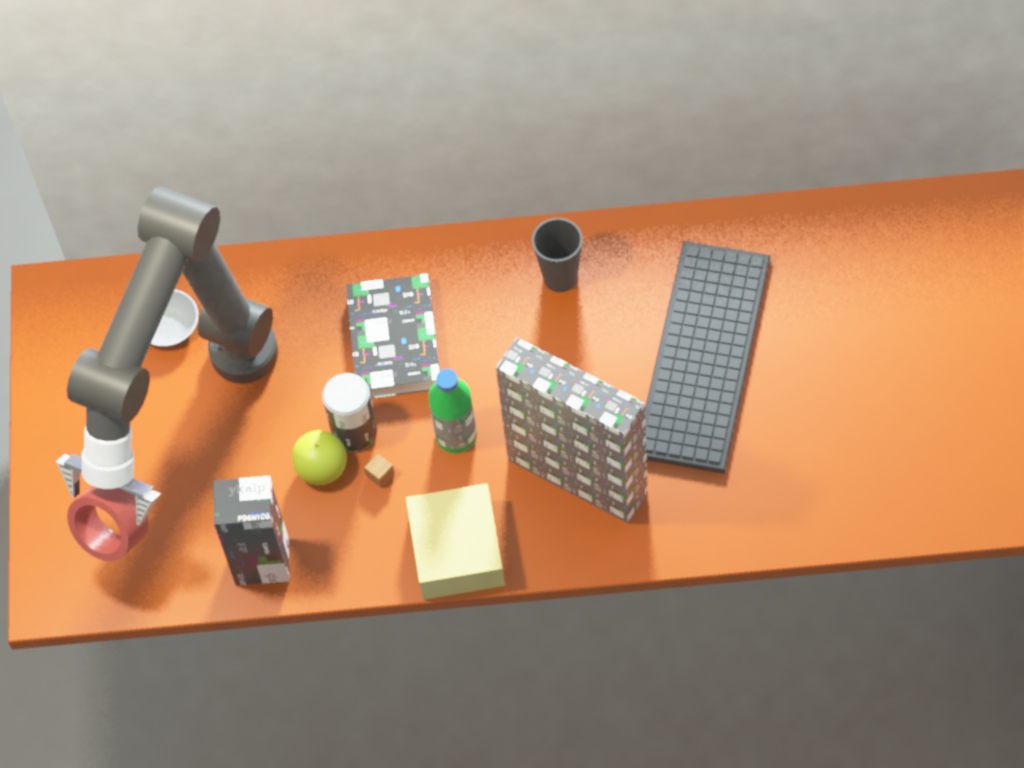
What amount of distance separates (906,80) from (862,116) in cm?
11.3

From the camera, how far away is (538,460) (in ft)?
13.06

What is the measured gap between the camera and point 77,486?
3862 millimetres

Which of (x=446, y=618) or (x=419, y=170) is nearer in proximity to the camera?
(x=419, y=170)

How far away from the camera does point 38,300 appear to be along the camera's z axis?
4214 mm

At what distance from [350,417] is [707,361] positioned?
20.60 inches

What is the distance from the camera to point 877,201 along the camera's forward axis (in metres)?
4.21

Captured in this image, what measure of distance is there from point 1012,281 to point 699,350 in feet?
1.54

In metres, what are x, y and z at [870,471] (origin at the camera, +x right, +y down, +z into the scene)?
(0.503, 0.123, 4.005)

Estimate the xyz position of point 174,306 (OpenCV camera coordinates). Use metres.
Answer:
(-0.495, -0.114, 4.187)

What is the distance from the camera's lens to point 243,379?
4113mm

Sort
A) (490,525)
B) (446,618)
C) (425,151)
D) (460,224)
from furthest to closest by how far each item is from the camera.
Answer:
(446,618) → (425,151) → (460,224) → (490,525)

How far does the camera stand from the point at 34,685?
4947 millimetres

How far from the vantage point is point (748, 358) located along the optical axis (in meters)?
4.09

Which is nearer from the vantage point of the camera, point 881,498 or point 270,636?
point 881,498

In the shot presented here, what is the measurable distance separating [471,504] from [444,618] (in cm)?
104.0

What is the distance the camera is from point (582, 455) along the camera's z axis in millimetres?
3879
